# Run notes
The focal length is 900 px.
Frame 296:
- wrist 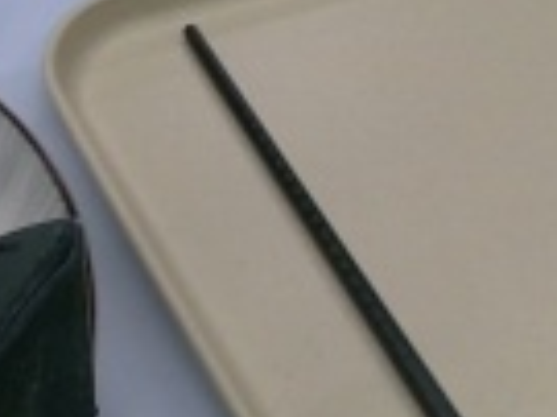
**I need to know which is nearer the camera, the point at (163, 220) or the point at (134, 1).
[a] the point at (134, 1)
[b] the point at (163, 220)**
[b]

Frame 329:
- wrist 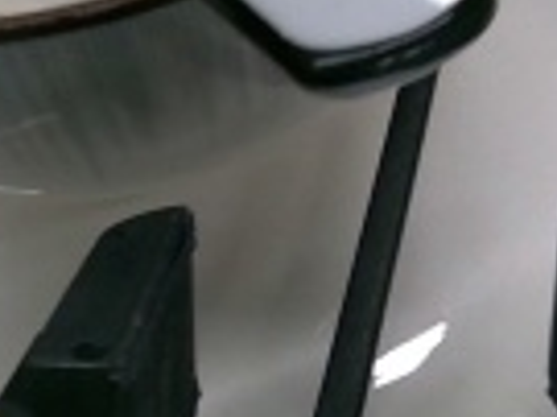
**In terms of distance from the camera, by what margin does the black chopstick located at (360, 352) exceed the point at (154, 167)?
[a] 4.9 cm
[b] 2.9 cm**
[b]

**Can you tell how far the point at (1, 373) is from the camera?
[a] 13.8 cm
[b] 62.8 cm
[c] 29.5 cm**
[a]

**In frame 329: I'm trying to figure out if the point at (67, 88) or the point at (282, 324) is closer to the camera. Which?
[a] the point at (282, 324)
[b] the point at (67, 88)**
[b]

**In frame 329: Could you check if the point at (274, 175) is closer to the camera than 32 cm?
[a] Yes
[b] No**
[a]

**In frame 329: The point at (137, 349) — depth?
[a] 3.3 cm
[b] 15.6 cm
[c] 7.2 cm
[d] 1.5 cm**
[c]

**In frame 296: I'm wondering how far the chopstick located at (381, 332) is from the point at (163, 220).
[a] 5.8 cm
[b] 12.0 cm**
[a]

